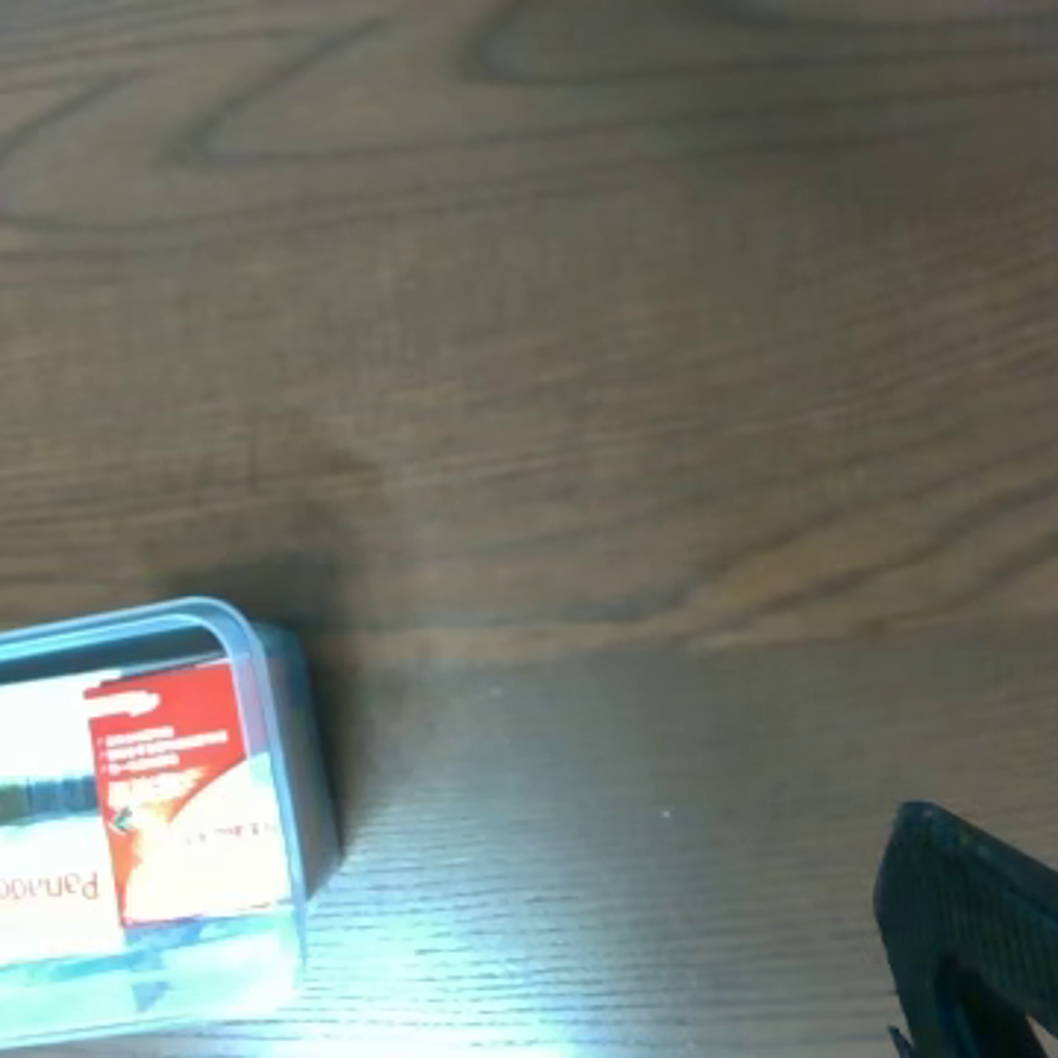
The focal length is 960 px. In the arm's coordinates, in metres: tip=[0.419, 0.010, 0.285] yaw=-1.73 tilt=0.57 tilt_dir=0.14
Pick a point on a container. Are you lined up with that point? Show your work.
Container: at (189, 968)
Spot straight below the gripper: (546, 691)
Error right in the picture ≈ -0.128 m
Error up in the picture ≈ -0.100 m
Picture right, in the arm's axes = (cos(yaw), sin(yaw)) = (cos(-1.73), sin(-1.73)) = (-0.159, -0.987)
Picture up, in the arm's axes = (-sin(yaw), cos(yaw)) = (0.987, -0.159)
Move = error right * picture right + error up * picture up = -0.128 * (-0.159, -0.987) + (-0.100) * (0.987, -0.159) = (-0.078, 0.142) m
Target = tip + move = (0.419, 0.010) + (-0.078, 0.142) = (0.341, 0.152) m
Length of the move = sqrt((-0.078)^2 + 0.142^2) = 0.162 m
Lined up (within 0.02 m)? 0.162 >= 0.02, so no
